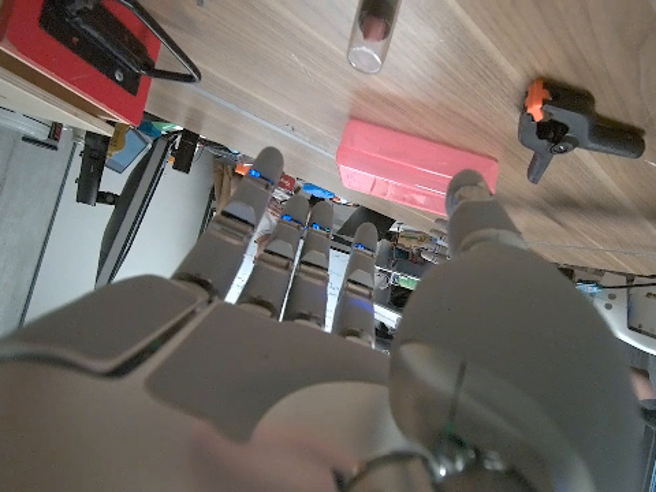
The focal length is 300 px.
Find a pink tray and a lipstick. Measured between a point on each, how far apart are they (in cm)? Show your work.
Pink tray: pixel (405, 167), depth ≈ 37.2 cm
Lipstick: pixel (371, 33), depth ≈ 14.0 cm
Offset in the image plane ≈ 4.9 cm
Depth offset = 37.2 − 14.0 = 23.2 cm
Distance = √(offset in the image plane² + depth offset²) = √(4.9² + 23.2²) = 23.7 cm
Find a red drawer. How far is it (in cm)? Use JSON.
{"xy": [47, 49], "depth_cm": 21.9}
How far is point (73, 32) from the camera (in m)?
0.230
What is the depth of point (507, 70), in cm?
23.2
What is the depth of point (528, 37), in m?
0.201
